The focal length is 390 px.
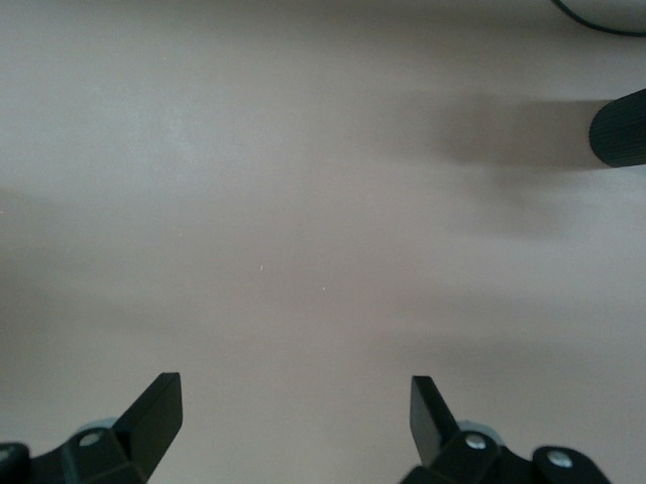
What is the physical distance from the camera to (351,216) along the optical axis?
1.907 feet

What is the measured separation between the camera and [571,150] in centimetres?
56.2

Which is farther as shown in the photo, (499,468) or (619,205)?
(619,205)

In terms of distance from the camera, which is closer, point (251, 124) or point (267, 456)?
point (251, 124)

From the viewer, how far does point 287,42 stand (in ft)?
1.827

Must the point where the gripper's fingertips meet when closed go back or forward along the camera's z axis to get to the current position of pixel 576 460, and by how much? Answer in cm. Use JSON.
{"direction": "back", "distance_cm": 7.0}

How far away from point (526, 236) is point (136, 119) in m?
0.603

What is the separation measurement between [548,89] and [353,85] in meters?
0.279

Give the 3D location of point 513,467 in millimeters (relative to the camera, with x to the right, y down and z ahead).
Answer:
(49, 59, 101)

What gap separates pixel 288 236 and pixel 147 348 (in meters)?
0.286

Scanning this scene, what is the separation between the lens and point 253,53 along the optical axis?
1.837ft

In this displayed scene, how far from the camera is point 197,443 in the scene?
0.628m

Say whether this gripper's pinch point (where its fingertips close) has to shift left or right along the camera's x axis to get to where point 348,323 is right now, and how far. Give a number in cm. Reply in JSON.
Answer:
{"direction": "right", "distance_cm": 4.6}

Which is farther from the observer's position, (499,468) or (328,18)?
(328,18)

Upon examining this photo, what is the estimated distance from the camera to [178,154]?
0.578m

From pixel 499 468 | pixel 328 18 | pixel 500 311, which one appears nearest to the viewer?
pixel 499 468

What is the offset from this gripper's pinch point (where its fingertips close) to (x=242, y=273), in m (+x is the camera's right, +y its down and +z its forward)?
(-0.115, -0.014, 0.431)

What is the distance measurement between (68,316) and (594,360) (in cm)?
82.2

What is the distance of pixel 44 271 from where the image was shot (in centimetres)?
60.3

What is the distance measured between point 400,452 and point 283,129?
535 mm

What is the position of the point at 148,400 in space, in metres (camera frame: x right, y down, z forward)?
(-0.058, 0.051, 0.126)

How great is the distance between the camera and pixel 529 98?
0.556 m

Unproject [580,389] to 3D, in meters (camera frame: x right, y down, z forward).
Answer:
(0.396, 0.227, 0.601)

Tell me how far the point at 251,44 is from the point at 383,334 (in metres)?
0.470

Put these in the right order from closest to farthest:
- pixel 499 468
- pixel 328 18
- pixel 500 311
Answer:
pixel 499 468, pixel 328 18, pixel 500 311

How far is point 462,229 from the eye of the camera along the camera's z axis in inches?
22.79

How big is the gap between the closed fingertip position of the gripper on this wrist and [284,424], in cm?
51.3
